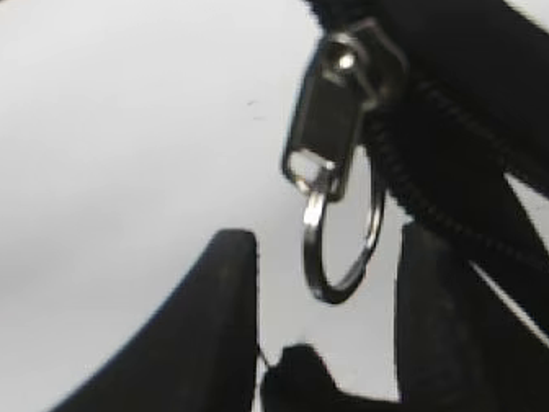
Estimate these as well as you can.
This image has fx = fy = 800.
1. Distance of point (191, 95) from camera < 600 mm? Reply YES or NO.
YES
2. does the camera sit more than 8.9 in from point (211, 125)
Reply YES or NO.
YES
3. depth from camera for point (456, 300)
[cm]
Roughly 9.4 cm from the viewpoint.
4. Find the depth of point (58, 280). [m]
Point (58, 280) sits about 0.397 m away.
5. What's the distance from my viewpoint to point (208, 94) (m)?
Roughly 0.412 m.
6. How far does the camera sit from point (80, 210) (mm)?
Close to 410 mm.
